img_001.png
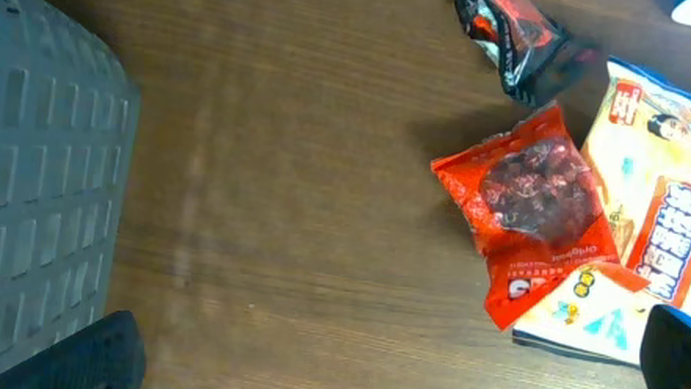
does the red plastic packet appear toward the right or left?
right
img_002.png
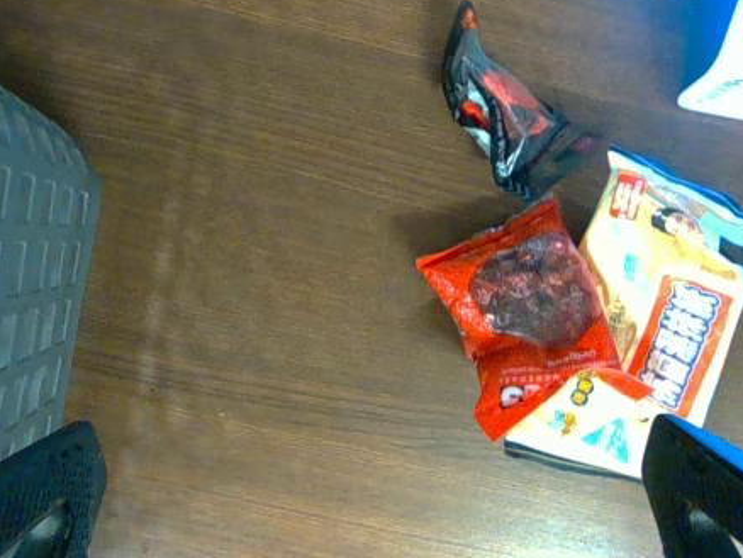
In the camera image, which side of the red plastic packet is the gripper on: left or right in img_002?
left
